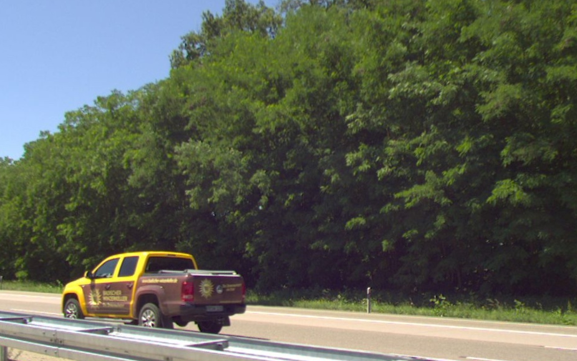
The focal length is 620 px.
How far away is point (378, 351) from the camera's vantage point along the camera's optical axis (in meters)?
11.3

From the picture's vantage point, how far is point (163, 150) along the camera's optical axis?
39.0m

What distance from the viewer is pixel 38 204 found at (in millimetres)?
51159

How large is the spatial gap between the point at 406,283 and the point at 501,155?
780cm

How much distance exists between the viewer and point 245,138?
3848 centimetres

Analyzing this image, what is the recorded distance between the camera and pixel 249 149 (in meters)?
33.9

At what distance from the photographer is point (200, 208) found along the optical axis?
130ft

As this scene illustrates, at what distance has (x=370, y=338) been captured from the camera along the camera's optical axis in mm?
14130

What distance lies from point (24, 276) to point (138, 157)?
958 inches

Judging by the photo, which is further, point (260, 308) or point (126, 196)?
point (126, 196)

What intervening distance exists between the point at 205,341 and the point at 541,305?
58.5 feet

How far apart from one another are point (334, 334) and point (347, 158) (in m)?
17.7

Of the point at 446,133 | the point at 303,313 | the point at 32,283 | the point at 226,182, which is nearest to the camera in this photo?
the point at 303,313

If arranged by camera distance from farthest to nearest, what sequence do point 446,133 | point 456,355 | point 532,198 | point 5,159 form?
1. point 5,159
2. point 446,133
3. point 532,198
4. point 456,355

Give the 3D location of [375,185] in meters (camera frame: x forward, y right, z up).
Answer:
(29.73, 4.09, -0.24)

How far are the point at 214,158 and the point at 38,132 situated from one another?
2643 centimetres

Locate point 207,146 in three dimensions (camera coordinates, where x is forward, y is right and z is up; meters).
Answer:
(34.01, -4.42, 1.75)

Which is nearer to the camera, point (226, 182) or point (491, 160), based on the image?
point (491, 160)

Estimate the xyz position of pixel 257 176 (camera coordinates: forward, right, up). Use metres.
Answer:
(32.18, -1.60, 0.16)

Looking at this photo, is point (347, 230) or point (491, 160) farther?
point (347, 230)

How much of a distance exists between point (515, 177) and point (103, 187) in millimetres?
27965

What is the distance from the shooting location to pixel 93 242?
4854 cm

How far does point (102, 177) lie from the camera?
42.3m
